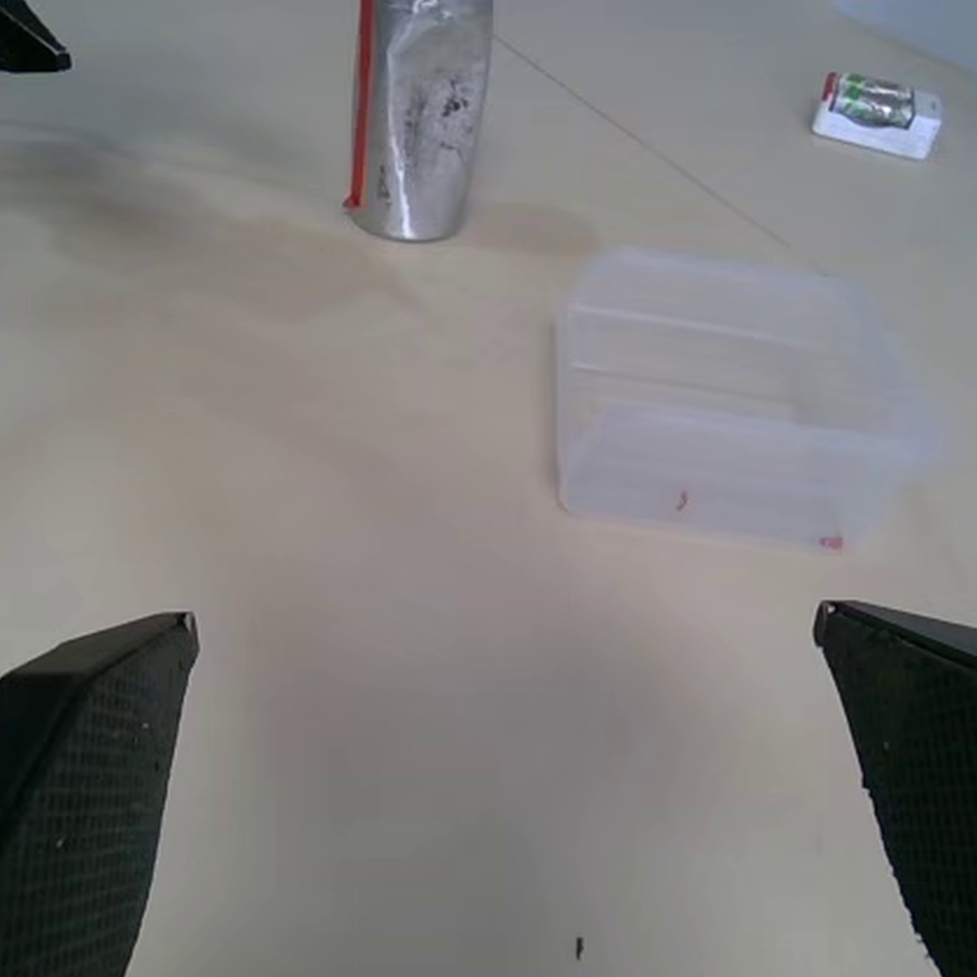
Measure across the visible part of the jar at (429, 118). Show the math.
Real span ≈ 5.1 cm
Opposite edges: (353, 114), (481, 122)
Span in pixels = √((481 − 353)² + (122 − 114)²) = 128 px
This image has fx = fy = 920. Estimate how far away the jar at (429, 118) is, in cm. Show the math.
Depth = focal length × real span / span in pixels = 920 × 5.1 / 128 = 36.7 cm
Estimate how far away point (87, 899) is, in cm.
7.1
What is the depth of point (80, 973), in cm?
7.0
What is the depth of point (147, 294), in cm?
35.2
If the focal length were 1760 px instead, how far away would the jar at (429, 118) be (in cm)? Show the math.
Depth = focal length × real span / span in pixels = 1760 × 5.1 / 128 = 70.1 cm
